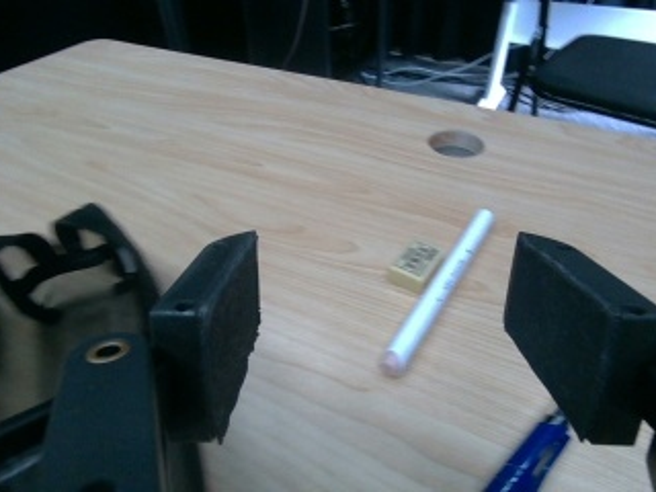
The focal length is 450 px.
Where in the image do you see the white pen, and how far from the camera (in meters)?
(439, 294), 0.252 meters

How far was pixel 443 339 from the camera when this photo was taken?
9.56 inches

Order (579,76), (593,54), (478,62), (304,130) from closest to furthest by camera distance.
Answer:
(304,130) < (579,76) < (593,54) < (478,62)

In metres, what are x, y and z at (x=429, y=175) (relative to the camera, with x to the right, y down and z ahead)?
(0.083, -0.058, 0.362)

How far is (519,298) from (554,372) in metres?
0.018

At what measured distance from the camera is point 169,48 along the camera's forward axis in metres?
1.465

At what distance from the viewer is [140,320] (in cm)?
25.7

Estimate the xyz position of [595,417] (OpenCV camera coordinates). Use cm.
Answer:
(4.4, 2.8, 7.1)

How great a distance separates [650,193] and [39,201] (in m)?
0.475

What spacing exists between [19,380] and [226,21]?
148.7 centimetres

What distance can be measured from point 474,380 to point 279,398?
9.8cm

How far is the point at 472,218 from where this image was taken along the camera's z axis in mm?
320

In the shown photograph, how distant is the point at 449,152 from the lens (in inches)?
16.35

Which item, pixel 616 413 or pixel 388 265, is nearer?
pixel 616 413

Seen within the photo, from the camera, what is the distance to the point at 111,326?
0.257 meters

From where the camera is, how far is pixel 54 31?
1.077 m

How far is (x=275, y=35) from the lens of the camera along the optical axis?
4.850ft

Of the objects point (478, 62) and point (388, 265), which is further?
point (478, 62)

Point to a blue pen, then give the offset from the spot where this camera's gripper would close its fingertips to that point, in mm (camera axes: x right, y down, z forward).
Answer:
(525, 462), offset (71, 84, 72)
